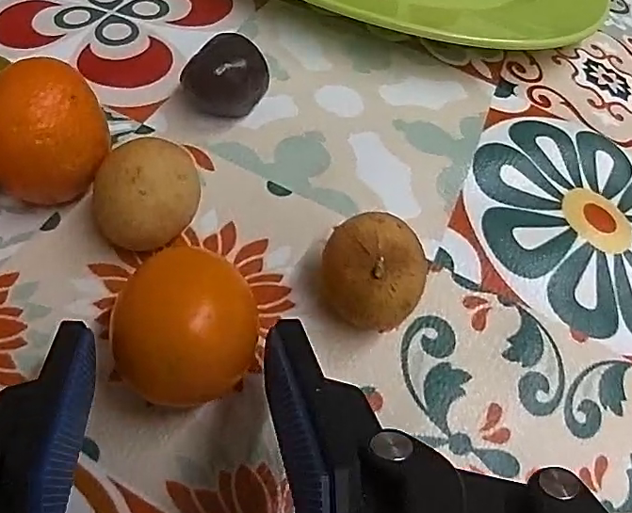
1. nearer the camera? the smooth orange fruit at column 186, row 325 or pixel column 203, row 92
The smooth orange fruit at column 186, row 325
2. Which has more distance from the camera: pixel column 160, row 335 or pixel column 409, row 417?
Pixel column 409, row 417
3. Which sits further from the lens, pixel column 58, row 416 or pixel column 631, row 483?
Pixel column 631, row 483
